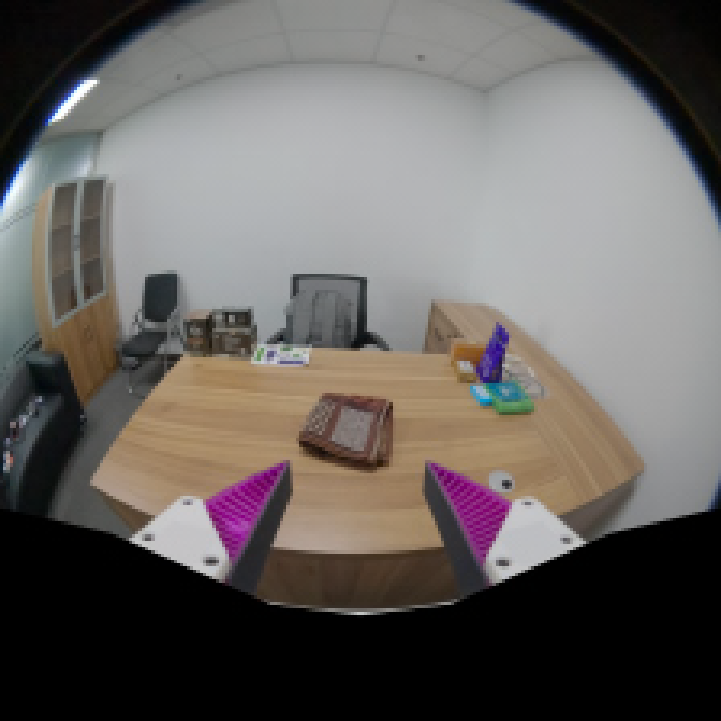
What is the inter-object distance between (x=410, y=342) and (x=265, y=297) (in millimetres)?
1176

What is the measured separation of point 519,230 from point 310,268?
143.5cm

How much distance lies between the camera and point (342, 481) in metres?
0.519

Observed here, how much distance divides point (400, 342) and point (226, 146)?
2.069m

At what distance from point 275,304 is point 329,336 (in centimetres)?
85.2

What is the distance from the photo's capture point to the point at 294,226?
175.3 cm

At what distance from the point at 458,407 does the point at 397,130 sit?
1889mm

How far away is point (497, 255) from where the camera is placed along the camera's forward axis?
5.507 feet

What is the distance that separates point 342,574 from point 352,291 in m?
1.329

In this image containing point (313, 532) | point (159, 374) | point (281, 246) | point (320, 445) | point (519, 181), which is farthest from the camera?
point (159, 374)

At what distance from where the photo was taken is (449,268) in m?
1.991

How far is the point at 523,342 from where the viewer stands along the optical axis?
49.15 inches

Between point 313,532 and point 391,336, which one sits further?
point 391,336

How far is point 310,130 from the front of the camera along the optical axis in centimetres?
142.3

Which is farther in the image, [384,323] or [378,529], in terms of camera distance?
[384,323]

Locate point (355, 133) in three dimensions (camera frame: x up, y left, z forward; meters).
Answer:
(1.556, 0.036, 1.468)

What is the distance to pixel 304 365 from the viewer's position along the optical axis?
2.947 ft

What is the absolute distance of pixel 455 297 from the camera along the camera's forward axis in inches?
82.75

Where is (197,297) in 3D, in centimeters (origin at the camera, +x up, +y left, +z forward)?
(48.1, 126.7, 189.2)

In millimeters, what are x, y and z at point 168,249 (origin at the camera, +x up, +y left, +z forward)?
(854, 1490, 1678)

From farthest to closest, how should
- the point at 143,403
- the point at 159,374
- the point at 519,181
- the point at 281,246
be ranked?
1. the point at 159,374
2. the point at 281,246
3. the point at 519,181
4. the point at 143,403

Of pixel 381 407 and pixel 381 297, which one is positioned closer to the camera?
pixel 381 407

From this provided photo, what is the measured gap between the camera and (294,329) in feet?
4.449
